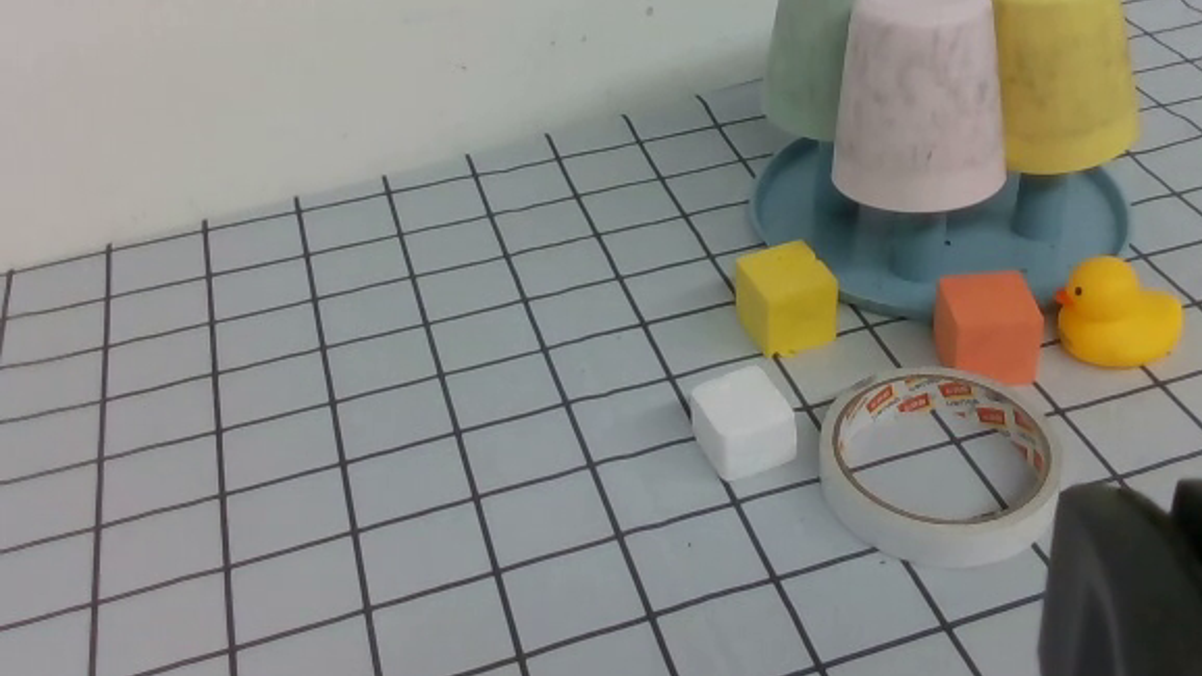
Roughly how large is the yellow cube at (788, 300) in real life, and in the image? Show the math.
Physical span ≈ 4.6 cm
Edges: (773, 247), (802, 349)
Span in the image = √((802 − 773)² + (349 − 247)²) = 106 px
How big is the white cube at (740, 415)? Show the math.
Physical span ≈ 4.0 cm
Edges: (726, 376), (761, 471)
Span in the image = √((761 − 726)² + (471 − 376)²) = 101 px
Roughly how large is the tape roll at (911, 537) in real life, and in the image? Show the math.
Physical span ≈ 8.9 cm
Edges: (820, 468), (1059, 468)
Span in the image = 1059 − 820 = 239 px
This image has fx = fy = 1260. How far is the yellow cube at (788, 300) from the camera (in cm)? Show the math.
Distance = focal length × physical span ÷ span in the image = 1260 × 4.6 ÷ 106 = 54.7 cm
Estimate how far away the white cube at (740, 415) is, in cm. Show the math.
Distance = focal length × physical span ÷ span in the image = 1260 × 4.0 ÷ 101 = 49.9 cm
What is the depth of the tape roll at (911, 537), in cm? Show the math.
Distance = focal length × physical span ÷ span in the image = 1260 × 8.9 ÷ 239 = 46.9 cm
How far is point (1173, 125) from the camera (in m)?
0.706
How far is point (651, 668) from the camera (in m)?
0.424
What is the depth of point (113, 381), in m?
0.556
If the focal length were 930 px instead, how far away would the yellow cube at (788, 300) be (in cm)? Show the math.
Distance = focal length × physical span ÷ span in the image = 930 × 4.6 ÷ 106 = 40.4 cm
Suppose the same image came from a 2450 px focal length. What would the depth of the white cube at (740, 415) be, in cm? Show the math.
Distance = focal length × physical span ÷ span in the image = 2450 × 4.0 ÷ 101 = 97.0 cm
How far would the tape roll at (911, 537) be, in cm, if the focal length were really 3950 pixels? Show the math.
Distance = focal length × physical span ÷ span in the image = 3950 × 8.9 ÷ 239 = 147.1 cm
